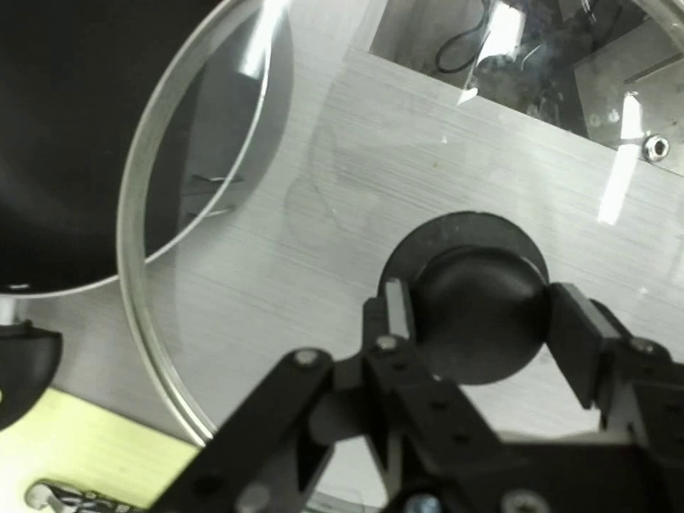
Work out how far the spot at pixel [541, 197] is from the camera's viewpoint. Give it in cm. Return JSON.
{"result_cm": 33.6}
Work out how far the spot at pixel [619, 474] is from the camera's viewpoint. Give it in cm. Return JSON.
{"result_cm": 8.6}
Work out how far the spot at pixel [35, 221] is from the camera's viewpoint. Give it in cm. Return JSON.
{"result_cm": 36.4}
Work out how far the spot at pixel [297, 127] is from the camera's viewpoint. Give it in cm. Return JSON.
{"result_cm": 34.8}
